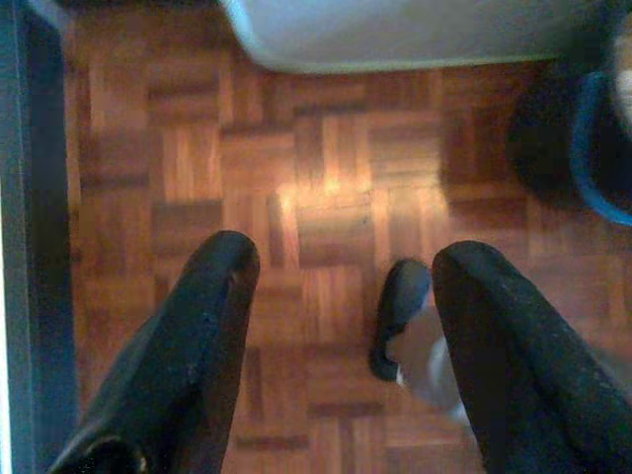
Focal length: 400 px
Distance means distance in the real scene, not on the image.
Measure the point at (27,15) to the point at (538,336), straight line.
77.8 cm
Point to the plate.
I'd need a view that shows the plate, and this one doesn't.
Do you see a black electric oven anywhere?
no
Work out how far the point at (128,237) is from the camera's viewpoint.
66.4 cm
